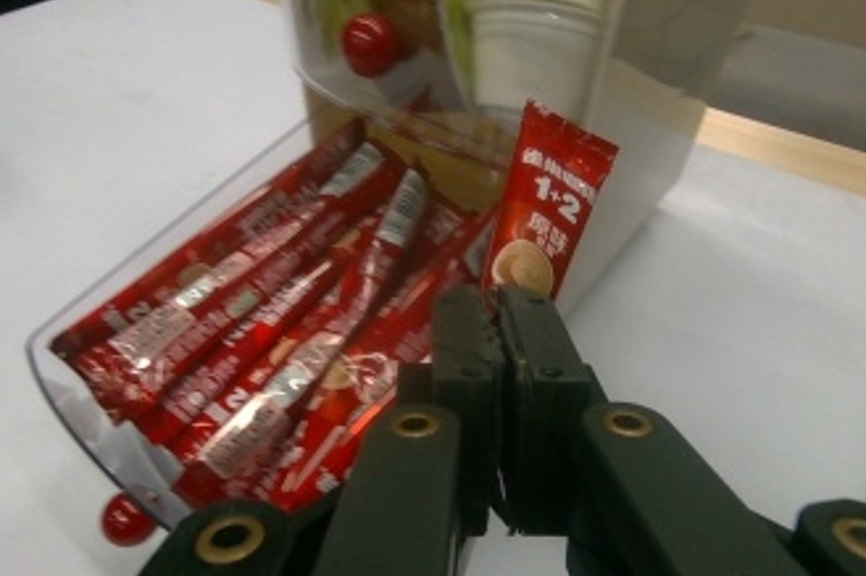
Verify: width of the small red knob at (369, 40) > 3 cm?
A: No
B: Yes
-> A
